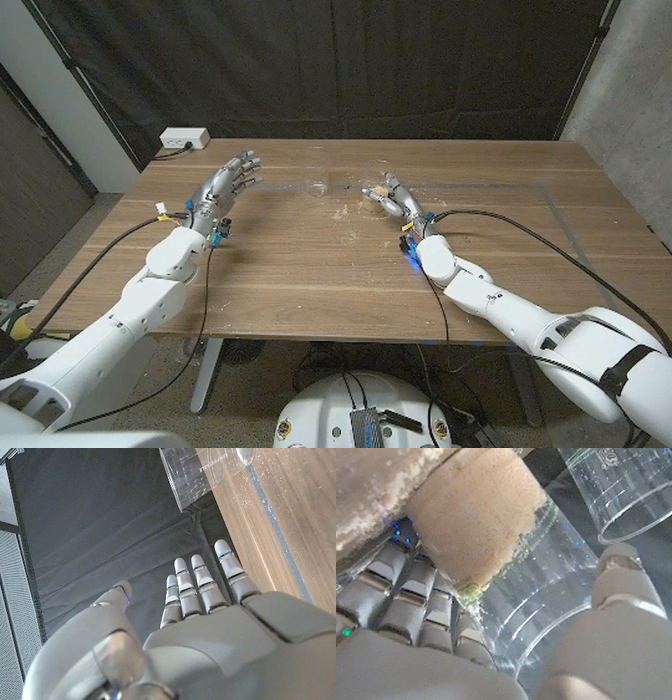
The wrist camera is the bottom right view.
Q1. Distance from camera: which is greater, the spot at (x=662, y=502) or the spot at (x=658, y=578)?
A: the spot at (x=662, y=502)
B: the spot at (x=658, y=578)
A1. B

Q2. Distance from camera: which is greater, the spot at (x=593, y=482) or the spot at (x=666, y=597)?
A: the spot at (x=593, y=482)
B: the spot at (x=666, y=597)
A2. B

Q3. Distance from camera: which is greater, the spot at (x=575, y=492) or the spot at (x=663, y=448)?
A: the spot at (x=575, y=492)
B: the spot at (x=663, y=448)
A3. A

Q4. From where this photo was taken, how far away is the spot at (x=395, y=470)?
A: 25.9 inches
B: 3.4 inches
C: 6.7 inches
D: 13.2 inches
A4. B

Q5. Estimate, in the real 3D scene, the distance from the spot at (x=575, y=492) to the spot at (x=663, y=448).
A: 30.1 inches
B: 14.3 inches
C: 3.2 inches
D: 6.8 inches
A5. B

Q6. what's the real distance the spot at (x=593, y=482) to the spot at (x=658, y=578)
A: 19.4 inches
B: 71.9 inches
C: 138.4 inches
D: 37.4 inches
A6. A

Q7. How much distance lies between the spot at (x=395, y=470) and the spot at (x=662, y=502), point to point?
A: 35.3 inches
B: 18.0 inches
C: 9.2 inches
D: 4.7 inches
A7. C

